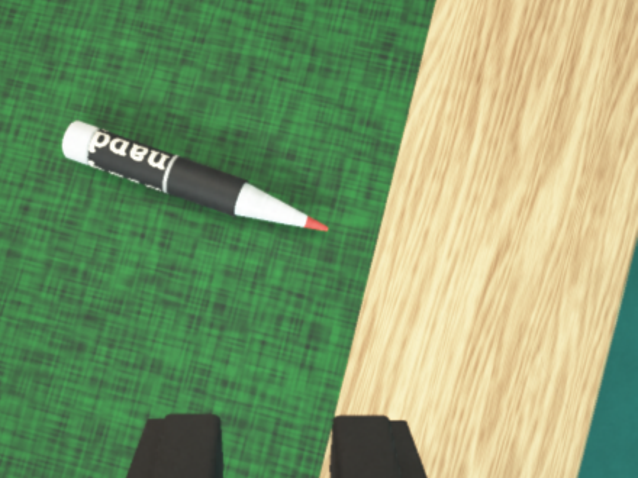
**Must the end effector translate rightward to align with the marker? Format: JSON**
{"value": false}

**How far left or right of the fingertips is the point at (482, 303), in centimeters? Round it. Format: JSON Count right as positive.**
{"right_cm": 9}

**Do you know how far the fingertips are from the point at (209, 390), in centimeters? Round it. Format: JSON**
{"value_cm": 18}

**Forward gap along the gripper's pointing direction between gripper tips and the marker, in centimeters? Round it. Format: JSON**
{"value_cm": 18}

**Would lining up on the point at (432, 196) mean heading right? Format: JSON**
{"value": true}

